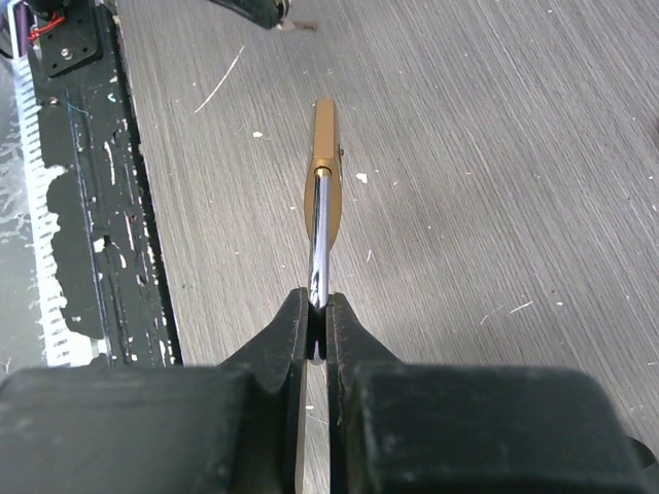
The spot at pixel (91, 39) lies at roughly 42.6 centimeters from the camera.
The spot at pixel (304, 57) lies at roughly 36.6 centimeters from the camera.
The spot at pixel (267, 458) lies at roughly 5.8 centimeters from the camera.
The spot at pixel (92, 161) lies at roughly 40.3 centimeters from the camera.
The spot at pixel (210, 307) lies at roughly 34.1 centimeters from the camera.
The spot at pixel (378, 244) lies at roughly 31.6 centimeters from the camera.
